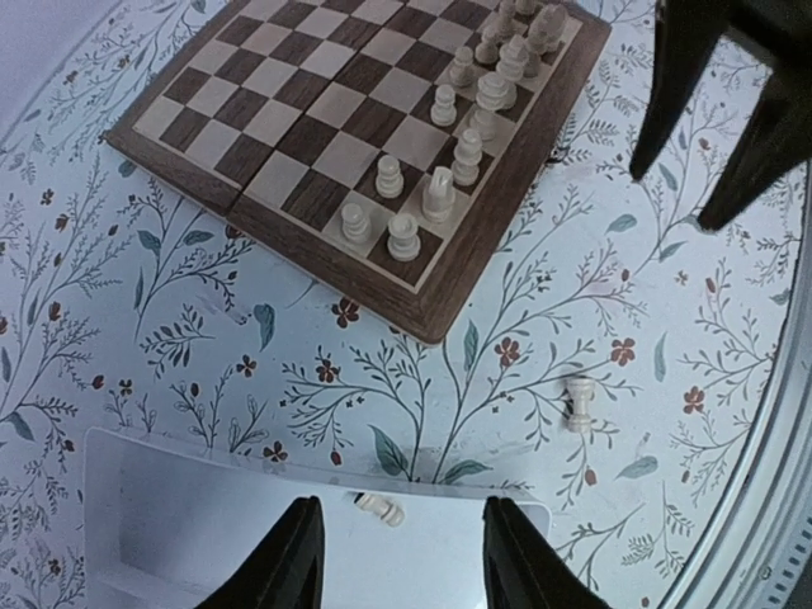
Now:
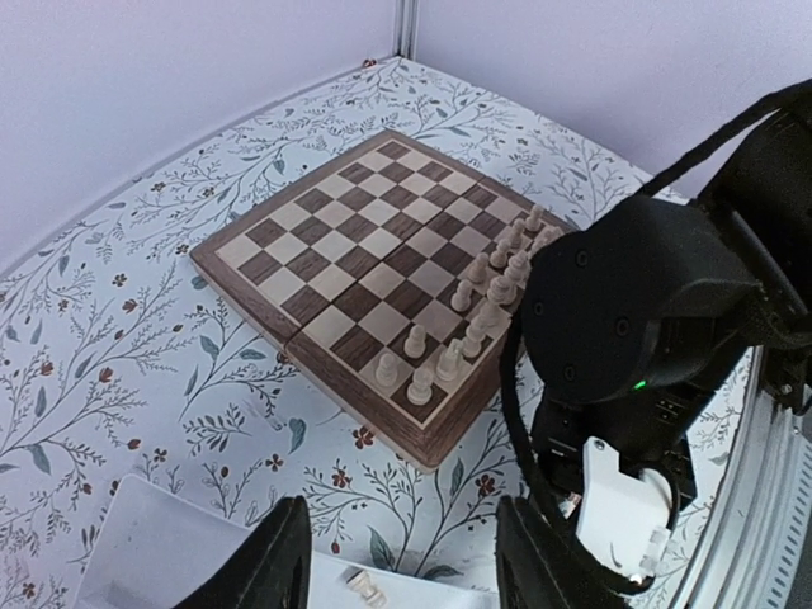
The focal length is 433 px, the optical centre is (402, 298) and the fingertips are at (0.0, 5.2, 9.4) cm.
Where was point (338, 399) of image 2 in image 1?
[303, 270]
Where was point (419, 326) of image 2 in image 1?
[390, 157]
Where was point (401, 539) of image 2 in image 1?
[412, 436]
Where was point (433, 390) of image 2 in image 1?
[422, 238]
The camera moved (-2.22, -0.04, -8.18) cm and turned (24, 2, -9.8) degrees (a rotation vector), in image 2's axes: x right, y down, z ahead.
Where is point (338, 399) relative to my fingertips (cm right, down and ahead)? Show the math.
In image 1: (303, 270)
Lens distortion: small
Corrected for the turn = (303, 270) rotated by (-24, -2, 9.8) degrees = (271, 438)
Parallax in x = 271 - 338 = -67 px
Pixels from centre = 271 - 402 = -131 px
Depth = (focal length × move right - pixels from centre × move ahead) / parallax = (433 × (-2.22) - (-131) × (-8.18)) / (-67) = (-961.26 - 1071.58) / (-67) = -2032.84 / (-67) = 30.3 cm
Right of the camera ≈ -4.6 cm
Down from the camera ≈ 7.2 cm
Offset = (right, down, depth) - fingertips = (-4.6, 7.2, 30.3) - (0.0, 5.2, 9.4) = (-4.6, 2.0, 20.9) cm
Between the fingers? no
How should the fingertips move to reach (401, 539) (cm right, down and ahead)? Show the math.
In image 1: (412, 436)
Lens distortion: too large to triangulate
Estimated depth ≈ 26.3 cm
Right of the camera ≈ -0.1 cm
Down from the camera ≈ 16.4 cm
Offset = (right, down, depth) - fingertips = (-0.1, 16.4, 26.3) - (0.0, 5.2, 9.4) = (-0.1, 11.2, 16.9) cm
Between the fingers? no
